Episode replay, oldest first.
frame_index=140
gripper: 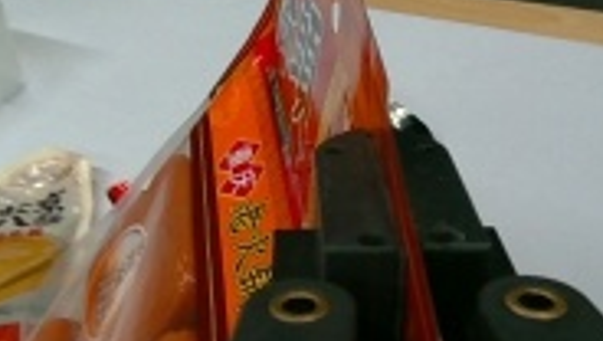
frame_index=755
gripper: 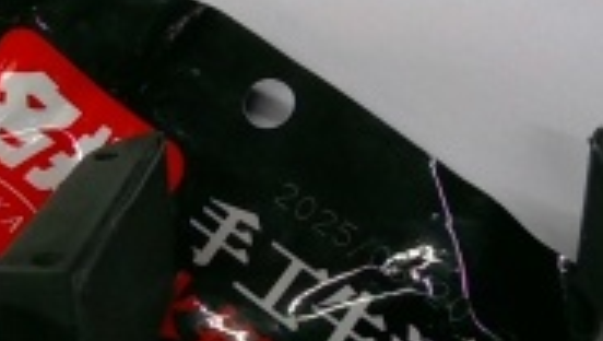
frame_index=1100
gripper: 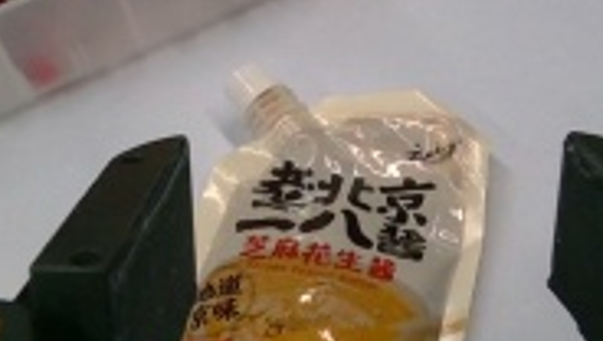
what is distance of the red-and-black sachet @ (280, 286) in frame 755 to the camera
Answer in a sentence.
The red-and-black sachet @ (280, 286) in frame 755 sits about 8.8 cm away.

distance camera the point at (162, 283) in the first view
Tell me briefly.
16.3 cm.

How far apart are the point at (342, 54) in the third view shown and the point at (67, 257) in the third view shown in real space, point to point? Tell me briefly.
About 23.0 cm.

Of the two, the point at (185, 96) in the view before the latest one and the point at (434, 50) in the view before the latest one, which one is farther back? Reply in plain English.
Looks like the point at (434, 50) in the view before the latest one.

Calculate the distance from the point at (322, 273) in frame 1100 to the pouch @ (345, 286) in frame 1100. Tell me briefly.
roughly 0.8 cm

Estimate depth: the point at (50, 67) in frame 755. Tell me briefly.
About 9.6 cm.

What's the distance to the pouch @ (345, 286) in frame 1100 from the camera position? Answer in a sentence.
The camera is 20.0 cm from the pouch @ (345, 286) in frame 1100.

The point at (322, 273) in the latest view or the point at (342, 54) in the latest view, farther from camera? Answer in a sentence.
I'd go with the point at (342, 54) in the latest view.

